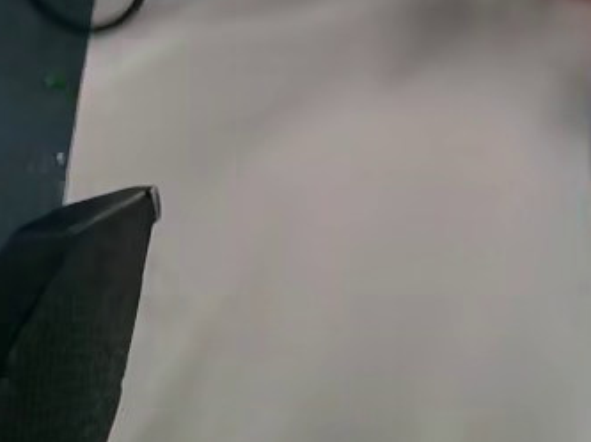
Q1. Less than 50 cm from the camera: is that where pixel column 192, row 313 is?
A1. yes

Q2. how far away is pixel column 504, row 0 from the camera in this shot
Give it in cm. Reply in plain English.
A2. The photo places pixel column 504, row 0 at a depth of 31.7 cm.

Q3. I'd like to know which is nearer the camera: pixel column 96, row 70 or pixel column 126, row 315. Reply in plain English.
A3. The nearer to the camera, of pixel column 96, row 70 and pixel column 126, row 315, is pixel column 126, row 315.

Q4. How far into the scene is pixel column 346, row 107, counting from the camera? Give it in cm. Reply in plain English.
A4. The distance from the camera to pixel column 346, row 107 comes out to 28.2 cm.

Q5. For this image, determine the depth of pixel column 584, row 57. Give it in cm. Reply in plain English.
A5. The z-distance from the camera to pixel column 584, row 57 is 28.0 cm.

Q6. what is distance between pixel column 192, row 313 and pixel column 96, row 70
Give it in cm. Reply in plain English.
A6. Taking depth into account, pixel column 192, row 313 and pixel column 96, row 70 are 15.2 cm apart.

